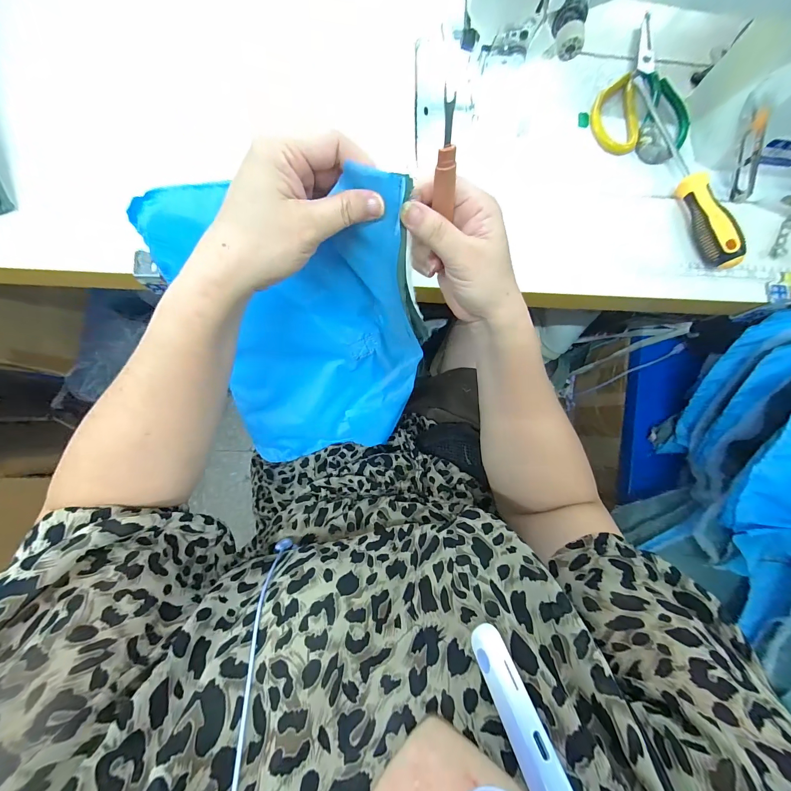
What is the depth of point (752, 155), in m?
0.363
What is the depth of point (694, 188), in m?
0.371
